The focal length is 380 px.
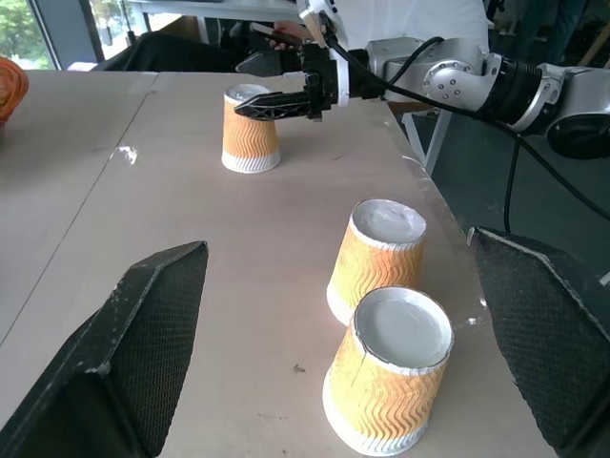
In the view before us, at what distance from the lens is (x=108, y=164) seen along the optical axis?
0.448 metres

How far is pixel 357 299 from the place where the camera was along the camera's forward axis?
277 millimetres

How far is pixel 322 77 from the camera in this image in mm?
349

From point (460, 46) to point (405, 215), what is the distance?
0.187m

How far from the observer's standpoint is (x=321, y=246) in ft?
1.166

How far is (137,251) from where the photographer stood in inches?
13.47

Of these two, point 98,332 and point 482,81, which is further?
point 482,81

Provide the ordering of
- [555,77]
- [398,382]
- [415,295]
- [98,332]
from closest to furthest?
1. [98,332]
2. [398,382]
3. [415,295]
4. [555,77]

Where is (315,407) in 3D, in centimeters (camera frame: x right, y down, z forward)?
(0.6, 11.5, 24.4)

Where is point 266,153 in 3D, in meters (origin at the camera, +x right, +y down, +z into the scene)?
(-0.045, -0.089, 0.438)

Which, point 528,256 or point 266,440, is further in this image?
point 266,440

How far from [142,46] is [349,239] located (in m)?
1.045

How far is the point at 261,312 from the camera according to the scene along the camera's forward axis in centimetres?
29.8

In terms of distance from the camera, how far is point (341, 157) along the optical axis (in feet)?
1.570

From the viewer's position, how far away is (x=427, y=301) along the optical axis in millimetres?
212

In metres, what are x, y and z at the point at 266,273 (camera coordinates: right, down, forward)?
(-0.034, 0.038, 0.329)

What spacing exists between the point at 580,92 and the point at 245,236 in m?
0.324

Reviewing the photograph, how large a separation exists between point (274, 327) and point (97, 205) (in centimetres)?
23.9

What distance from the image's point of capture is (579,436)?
64mm

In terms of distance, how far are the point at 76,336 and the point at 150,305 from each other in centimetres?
1.2

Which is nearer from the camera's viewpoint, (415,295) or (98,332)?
(98,332)

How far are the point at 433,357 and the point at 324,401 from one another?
91 mm

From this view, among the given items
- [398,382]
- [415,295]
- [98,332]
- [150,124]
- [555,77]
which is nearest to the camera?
[98,332]
